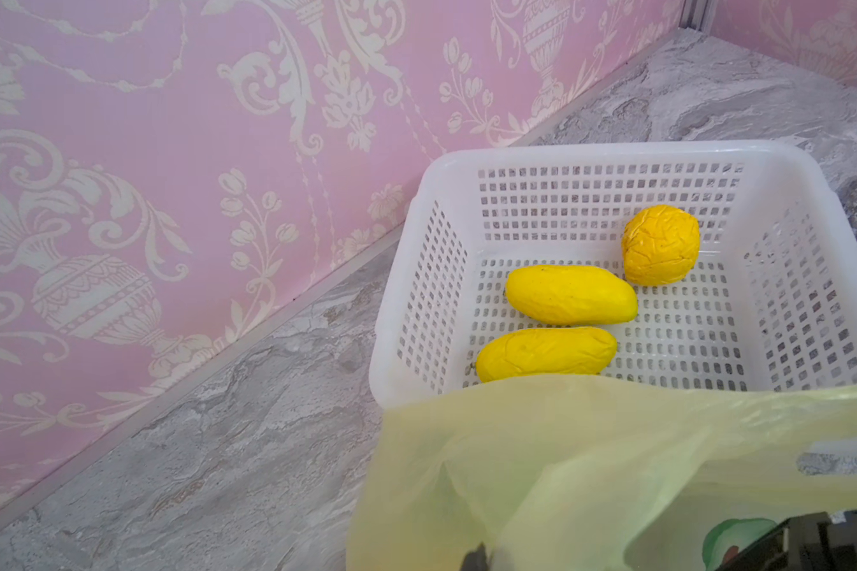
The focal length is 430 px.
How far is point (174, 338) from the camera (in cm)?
45.5
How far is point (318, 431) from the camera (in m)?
0.415
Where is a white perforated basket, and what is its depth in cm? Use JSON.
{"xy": [610, 153], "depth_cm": 40.4}
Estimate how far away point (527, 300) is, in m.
0.405
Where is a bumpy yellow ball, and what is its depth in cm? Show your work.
Location: (661, 246)
Edge pixels: (621, 245), (700, 245)
Size in pixels = 700 - 621 = 79 px
Physical size ≈ 6.9 cm
Distance from the camera = focal length × physical size / size in pixels = 430 × 6.9 / 79 = 37.6 cm
